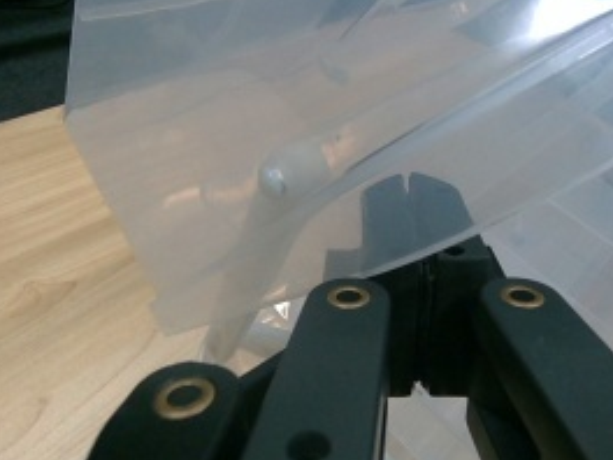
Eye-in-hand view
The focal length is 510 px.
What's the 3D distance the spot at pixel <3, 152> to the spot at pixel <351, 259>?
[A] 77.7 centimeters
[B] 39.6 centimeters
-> B
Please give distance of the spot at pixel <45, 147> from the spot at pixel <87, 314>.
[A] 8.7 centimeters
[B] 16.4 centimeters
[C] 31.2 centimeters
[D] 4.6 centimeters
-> B
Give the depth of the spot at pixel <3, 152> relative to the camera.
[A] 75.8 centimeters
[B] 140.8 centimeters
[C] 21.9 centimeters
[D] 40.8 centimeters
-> D
